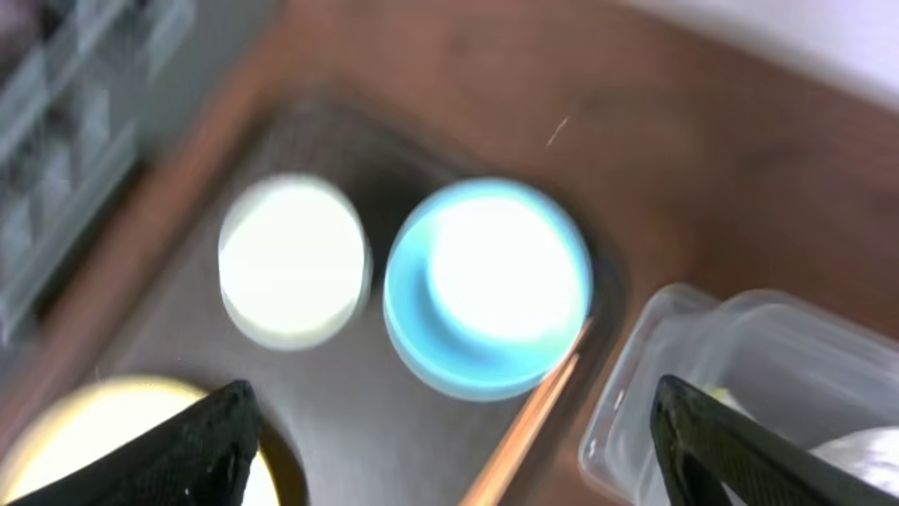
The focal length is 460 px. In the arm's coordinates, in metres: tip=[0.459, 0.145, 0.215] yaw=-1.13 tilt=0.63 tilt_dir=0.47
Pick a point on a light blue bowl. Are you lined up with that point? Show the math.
Light blue bowl: pixel (479, 370)
Where the gripper would land if lowered straight down: (452, 370)
Offset right in the image: about 0.019 m
Offset up in the image: about 0.000 m
Image right, in the arm's axes = (cos(yaw), sin(yaw)) = (cos(-1.13), sin(-1.13)) = (0.427, -0.904)
Image up, in the arm's axes = (-sin(yaw), cos(yaw)) = (0.904, 0.427)
Move = offset right * image right + offset up * image up = 0.019 * (0.427, -0.904) + 0.000 * (0.904, 0.427) = (0.008, -0.017) m
Target = tip + move = (0.459, 0.145) + (0.008, -0.017) = (0.467, 0.128) m
Distance to move = sqrt(0.008^2 + (-0.017)^2) = 0.019 m
Lined up (within 0.02 m)? 0.019 < 0.02, so yes
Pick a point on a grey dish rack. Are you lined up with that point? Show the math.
Grey dish rack: pixel (107, 86)
Where the gripper would land if lowered straight down: (452, 370)
Offset right in the image: about -0.206 m
Offset up in the image: about 0.165 m
Image right, in the arm's axes = (cos(yaw), sin(yaw)) = (cos(-1.13), sin(-1.13)) = (0.427, -0.904)
Image up, in the arm's axes = (-sin(yaw), cos(yaw)) = (0.904, 0.427)
Move = offset right * image right + offset up * image up = -0.206 * (0.427, -0.904) + 0.165 * (0.904, 0.427) = (0.061, 0.257) m
Target = tip + move = (0.459, 0.145) + (0.061, 0.257) = (0.520, 0.402) m
Distance to move = sqrt(0.061^2 + 0.257^2) = 0.264 m
Lined up (within 0.02 m)? 0.264 >= 0.02, so no
